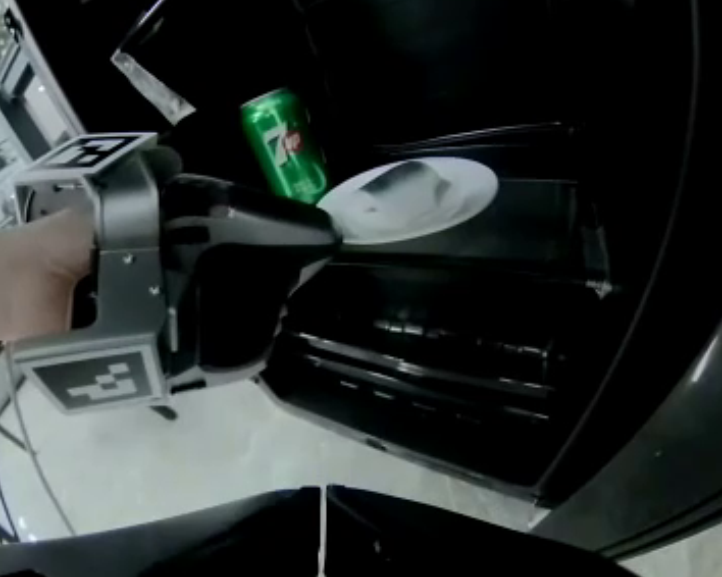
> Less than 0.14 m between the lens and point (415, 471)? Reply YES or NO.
NO.
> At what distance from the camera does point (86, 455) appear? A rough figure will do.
0.44 m.
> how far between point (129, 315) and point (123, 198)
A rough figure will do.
0.05 m.
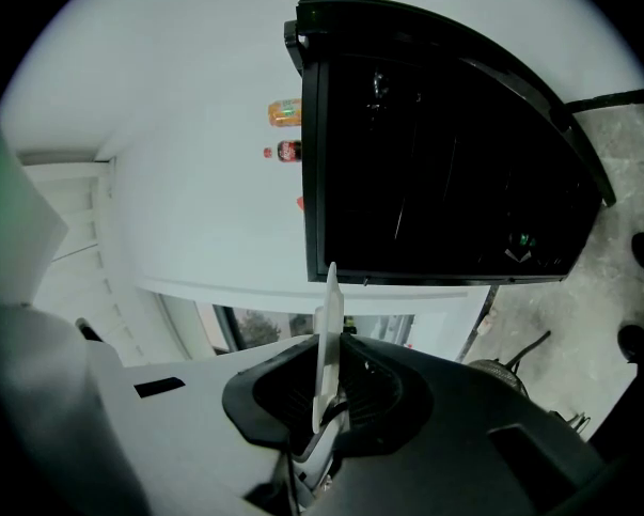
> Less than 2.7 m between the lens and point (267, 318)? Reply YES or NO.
YES.
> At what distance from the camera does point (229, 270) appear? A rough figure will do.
0.68 m.
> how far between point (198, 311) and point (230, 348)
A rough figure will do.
0.45 m.
